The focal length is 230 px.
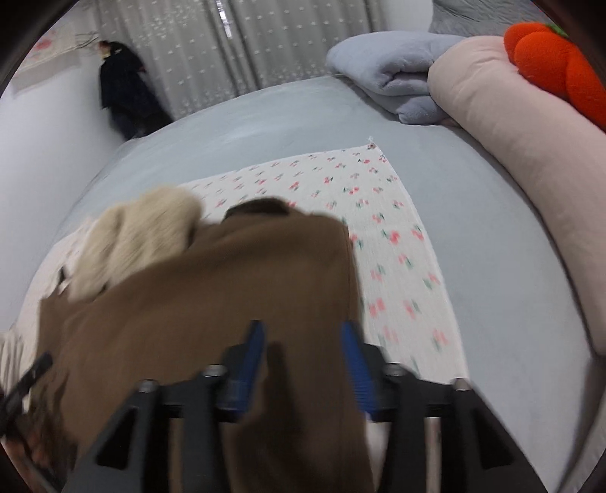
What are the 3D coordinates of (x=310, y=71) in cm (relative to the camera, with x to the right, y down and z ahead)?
(3.8, -150.9, 138.0)

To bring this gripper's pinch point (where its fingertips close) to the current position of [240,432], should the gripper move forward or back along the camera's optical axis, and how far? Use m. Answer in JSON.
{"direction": "back", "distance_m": 0.026}

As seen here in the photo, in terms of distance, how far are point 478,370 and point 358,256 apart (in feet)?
0.440

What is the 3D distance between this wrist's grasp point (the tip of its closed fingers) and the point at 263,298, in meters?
0.042

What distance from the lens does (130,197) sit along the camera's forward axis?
42.9cm

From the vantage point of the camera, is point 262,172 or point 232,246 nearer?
point 232,246

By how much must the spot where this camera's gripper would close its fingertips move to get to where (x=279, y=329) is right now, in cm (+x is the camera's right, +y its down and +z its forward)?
(-1.8, 0.6, 1.2)

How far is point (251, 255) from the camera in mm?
172

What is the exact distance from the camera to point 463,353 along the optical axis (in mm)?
124

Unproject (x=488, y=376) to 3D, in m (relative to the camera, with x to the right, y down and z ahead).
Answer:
(0.125, 0.078, 0.107)

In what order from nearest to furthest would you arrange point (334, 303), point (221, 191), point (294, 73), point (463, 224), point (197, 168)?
point (334, 303)
point (463, 224)
point (221, 191)
point (197, 168)
point (294, 73)

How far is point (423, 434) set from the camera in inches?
1.81

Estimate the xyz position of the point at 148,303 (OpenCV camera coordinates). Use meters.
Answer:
(-0.132, 0.035, 0.160)

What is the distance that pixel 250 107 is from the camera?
0.641 meters

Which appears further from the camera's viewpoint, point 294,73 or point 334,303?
point 294,73

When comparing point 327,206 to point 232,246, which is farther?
point 327,206

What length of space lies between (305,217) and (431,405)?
0.156 meters

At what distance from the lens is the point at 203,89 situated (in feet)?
4.481

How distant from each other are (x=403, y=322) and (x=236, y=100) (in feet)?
3.392

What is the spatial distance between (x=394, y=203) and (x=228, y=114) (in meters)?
0.714

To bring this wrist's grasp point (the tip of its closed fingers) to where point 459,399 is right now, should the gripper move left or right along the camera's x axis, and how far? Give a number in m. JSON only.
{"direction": "right", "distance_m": 0.053}

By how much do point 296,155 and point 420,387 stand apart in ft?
1.176

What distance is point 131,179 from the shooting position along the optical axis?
512 mm

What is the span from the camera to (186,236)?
0.670 feet

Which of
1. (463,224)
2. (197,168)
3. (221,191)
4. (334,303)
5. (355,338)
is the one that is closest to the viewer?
(355,338)

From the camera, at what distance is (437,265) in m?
0.169

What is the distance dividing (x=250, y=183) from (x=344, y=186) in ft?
0.450
